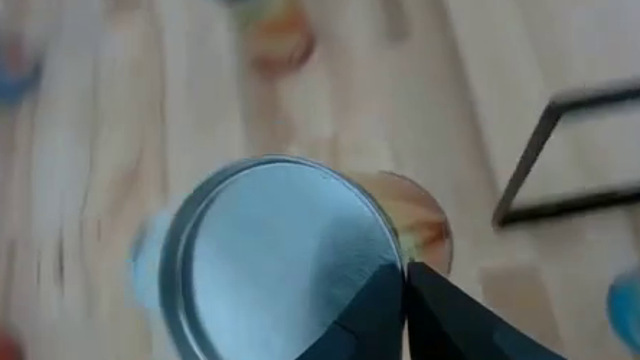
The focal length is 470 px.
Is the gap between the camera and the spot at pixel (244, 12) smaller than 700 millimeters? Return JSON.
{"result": true}

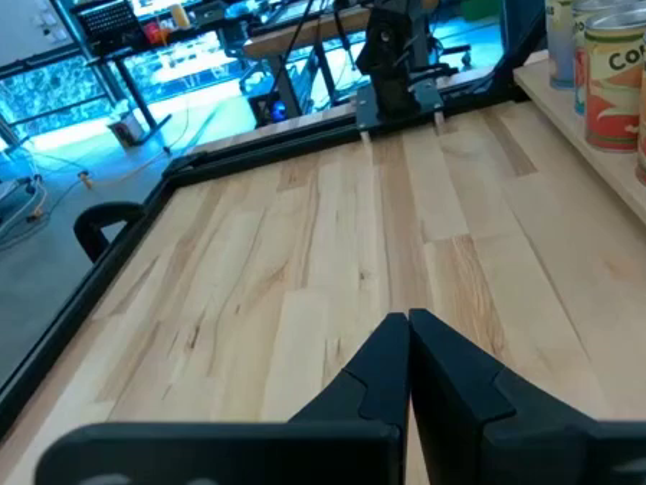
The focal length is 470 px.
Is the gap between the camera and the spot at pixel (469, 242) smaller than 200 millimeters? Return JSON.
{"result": false}

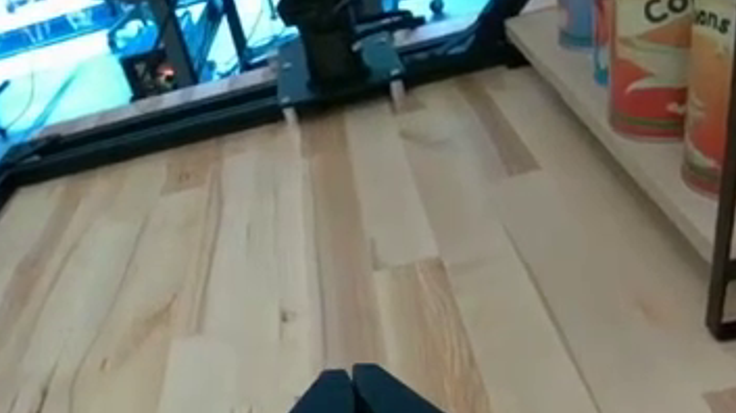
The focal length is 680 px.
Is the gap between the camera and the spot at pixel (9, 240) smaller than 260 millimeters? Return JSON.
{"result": false}

